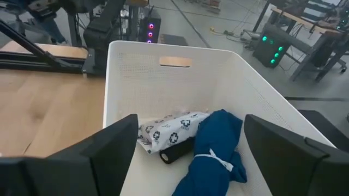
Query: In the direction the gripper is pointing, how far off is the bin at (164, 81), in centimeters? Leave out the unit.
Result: 31
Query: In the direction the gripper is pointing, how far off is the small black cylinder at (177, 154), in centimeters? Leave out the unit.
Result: 23
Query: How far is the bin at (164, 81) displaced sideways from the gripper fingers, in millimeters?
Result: left: 36
